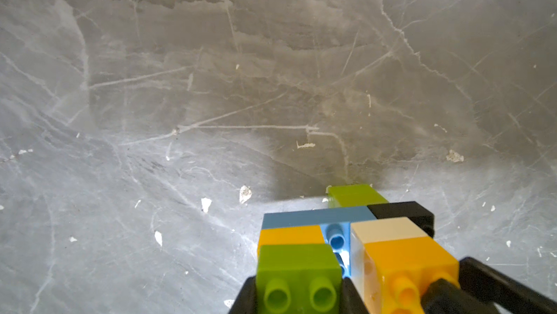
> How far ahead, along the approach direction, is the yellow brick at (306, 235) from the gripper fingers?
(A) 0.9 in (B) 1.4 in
(A)
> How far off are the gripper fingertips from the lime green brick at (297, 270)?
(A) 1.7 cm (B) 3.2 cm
(A)
